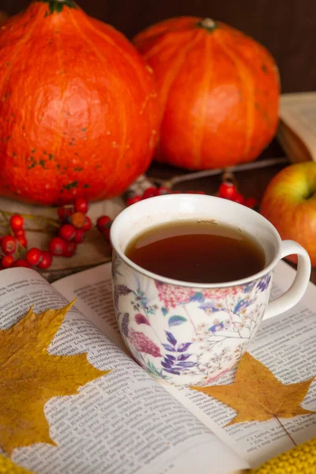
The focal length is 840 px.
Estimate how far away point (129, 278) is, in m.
0.452
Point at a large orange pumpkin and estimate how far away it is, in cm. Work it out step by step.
Pixel: (210, 92)
Opposite edges: (180, 18), (238, 162)
Span in pixels = √((238 - 180)² + (162 - 18)²) = 155 px
True span ≈ 12.5 cm
Depth = focal length · true span / span in pixels = 840 · 12.5 / 155 = 67.7 cm
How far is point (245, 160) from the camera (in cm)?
71.4
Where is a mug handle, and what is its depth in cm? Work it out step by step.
Pixel: (296, 284)
Opposite edges: (276, 315), (302, 246)
Span in pixels = √((302 - 276)² + (315 - 246)²) = 74 px
True span ≈ 4.3 cm
Depth = focal length · true span / span in pixels = 840 · 4.3 / 74 = 48.8 cm
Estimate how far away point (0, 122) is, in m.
0.583
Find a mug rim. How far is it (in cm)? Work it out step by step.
Pixel: (195, 284)
Opposite edges: (110, 233), (280, 255)
Span in pixels = √((280 - 110)² + (255 - 233)²) = 171 px
True span ≈ 9.1 cm
Depth = focal length · true span / span in pixels = 840 · 9.1 / 171 = 44.7 cm
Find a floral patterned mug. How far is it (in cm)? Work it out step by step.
Pixel: (196, 310)
Opposite edges: (137, 360), (261, 216)
Span in pixels = √((261 - 137)² + (360 - 216)²) = 190 px
True span ≈ 10.4 cm
Depth = focal length · true span / span in pixels = 840 · 10.4 / 190 = 46.0 cm
